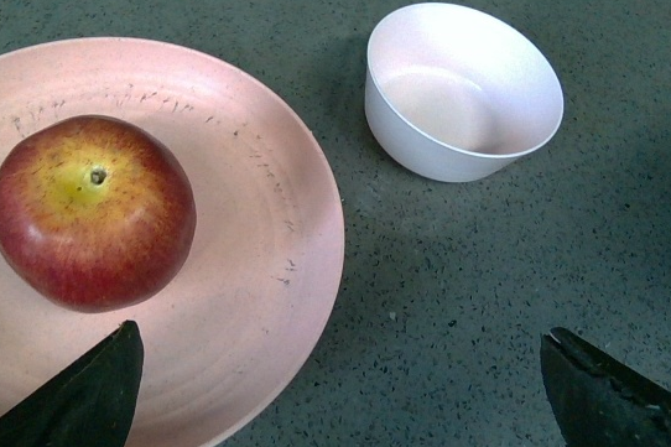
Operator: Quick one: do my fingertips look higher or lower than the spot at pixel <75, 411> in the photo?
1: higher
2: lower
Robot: 1
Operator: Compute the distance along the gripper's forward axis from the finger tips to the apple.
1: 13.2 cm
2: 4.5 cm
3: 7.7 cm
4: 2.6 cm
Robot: 3
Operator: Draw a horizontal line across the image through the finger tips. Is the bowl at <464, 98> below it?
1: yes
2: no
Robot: 2
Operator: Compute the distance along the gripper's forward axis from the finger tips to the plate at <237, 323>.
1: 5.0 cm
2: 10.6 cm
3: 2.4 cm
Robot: 2
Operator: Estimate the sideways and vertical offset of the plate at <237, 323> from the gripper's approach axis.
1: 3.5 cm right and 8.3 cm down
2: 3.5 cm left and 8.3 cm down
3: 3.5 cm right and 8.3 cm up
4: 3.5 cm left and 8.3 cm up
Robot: 2
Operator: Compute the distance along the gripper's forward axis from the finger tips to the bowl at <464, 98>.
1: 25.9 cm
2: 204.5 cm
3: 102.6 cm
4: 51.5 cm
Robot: 1
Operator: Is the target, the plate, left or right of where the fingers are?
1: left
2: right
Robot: 1
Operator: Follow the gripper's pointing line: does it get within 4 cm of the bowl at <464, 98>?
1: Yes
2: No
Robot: 2
